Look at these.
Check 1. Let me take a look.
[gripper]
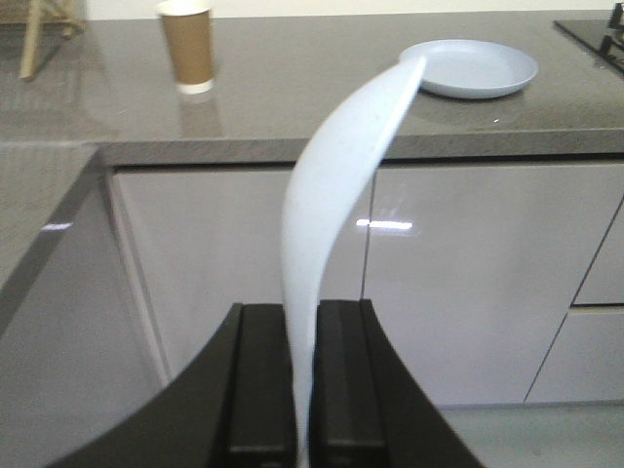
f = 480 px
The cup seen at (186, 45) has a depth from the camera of 77.0 centimeters.
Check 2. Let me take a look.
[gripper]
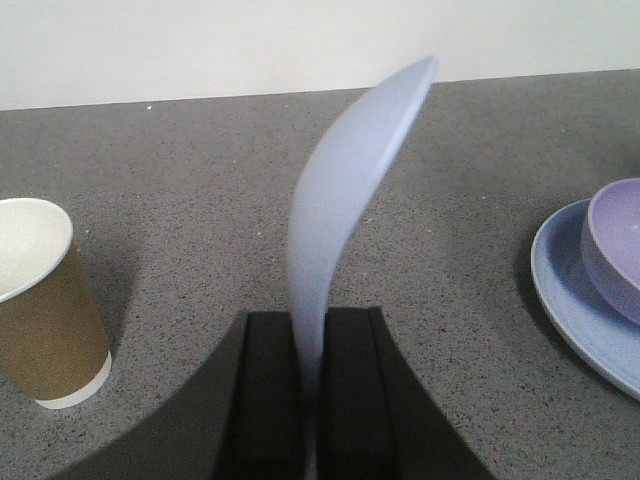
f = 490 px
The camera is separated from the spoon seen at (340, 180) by 10.0 centimeters.
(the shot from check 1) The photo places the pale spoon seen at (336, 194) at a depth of 10.0 centimeters.
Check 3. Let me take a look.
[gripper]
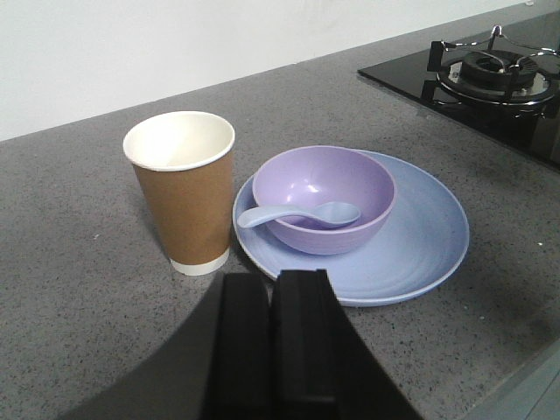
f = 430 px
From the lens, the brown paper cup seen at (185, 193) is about 33.5 centimeters away.
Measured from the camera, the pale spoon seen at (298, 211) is 38.9 centimeters away.
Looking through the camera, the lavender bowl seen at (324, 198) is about 47.2 centimeters away.
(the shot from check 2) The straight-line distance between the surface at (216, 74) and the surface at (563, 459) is 56.8 centimeters.
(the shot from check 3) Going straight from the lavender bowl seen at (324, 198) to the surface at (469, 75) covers 38.6 centimeters.
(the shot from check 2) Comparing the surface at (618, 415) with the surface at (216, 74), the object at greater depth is the surface at (216, 74).
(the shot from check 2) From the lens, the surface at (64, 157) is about 58.5 centimeters away.
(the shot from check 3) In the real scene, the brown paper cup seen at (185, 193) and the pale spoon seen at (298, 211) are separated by 10.7 centimeters, point to point.
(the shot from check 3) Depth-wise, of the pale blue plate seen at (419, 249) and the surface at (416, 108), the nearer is the pale blue plate seen at (419, 249).
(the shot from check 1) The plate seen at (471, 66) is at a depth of 87.1 centimeters.
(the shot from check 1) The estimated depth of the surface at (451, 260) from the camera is 86.8 centimeters.
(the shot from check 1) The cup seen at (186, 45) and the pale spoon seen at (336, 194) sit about 74.6 centimeters from each other.
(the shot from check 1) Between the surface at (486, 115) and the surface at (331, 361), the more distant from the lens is the surface at (486, 115).
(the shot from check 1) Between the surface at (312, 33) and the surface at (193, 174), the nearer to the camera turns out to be the surface at (193, 174).
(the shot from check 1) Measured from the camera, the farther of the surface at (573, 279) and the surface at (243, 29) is the surface at (243, 29).
